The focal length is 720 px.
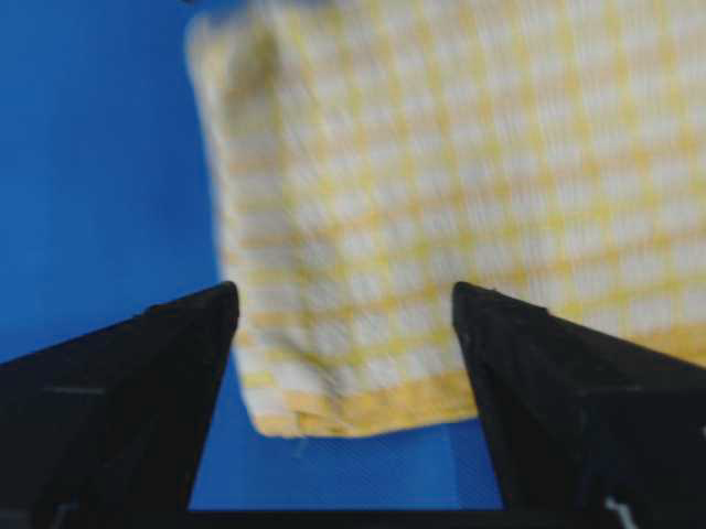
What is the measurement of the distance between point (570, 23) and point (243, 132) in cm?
10.7

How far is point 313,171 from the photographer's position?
9.14 inches

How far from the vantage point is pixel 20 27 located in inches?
11.44

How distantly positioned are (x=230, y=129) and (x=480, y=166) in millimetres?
82

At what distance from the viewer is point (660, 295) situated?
0.636ft

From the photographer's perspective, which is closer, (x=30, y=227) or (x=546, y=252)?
(x=546, y=252)

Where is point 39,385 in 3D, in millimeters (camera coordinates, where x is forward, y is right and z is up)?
(89, -38, -14)

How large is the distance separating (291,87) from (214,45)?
32 mm

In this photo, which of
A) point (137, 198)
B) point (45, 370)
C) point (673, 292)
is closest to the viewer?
point (45, 370)

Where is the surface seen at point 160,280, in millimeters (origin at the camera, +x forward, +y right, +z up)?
(250, -65, -2)

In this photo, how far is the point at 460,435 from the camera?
21.4 cm

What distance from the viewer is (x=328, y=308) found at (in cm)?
22.1

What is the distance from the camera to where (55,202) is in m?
0.268

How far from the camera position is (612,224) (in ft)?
0.668

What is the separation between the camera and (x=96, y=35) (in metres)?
0.280

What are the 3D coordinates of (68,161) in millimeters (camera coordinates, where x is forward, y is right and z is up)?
(271, -106, 43)

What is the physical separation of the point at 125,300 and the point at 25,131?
0.085m

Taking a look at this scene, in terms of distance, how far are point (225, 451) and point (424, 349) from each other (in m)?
0.073

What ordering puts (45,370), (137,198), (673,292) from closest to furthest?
(45,370)
(673,292)
(137,198)

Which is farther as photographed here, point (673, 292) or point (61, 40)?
point (61, 40)

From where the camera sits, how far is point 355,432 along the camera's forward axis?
21.7 centimetres

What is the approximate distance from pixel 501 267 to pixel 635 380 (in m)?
0.124
